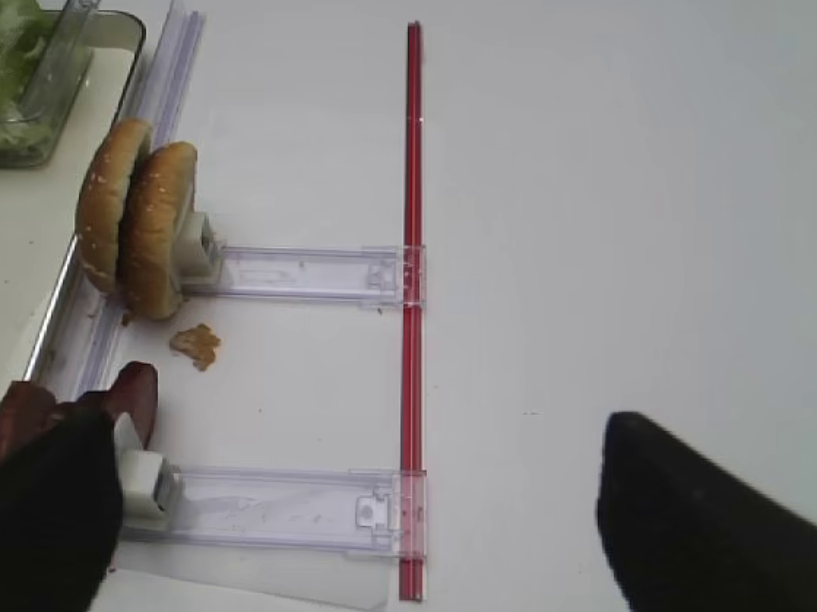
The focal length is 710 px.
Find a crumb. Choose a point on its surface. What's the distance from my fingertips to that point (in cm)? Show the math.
Where the fingertips would meet: at (359, 466), depth: about 11.9 cm
Crumb: at (196, 342), depth: about 37.7 cm
Ahead = object depth - fingertip depth = 37.7 - 11.9 = 25.8 cm
Right of the fingertips: about -8.6 cm
Down from the fingertips: about 0.6 cm
Straight-line distance = sqrt(ahead^2 + right^2 + down^2) = sqrt(25.8^2 + (-8.6)^2 + 0.6^2) = 27.2 cm
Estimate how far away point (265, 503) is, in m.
0.328
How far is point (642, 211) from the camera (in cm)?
42.6
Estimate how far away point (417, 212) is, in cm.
42.7
